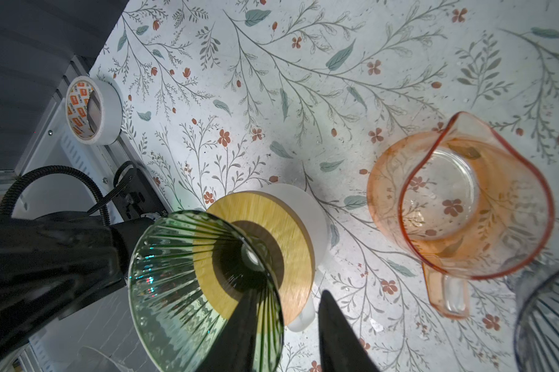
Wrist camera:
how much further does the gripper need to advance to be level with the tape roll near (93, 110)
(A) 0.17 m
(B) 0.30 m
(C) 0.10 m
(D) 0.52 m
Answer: (B)
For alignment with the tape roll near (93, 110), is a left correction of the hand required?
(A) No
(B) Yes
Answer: (B)
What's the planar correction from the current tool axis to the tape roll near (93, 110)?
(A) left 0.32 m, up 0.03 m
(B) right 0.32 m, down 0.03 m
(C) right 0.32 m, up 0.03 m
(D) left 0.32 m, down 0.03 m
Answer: (A)
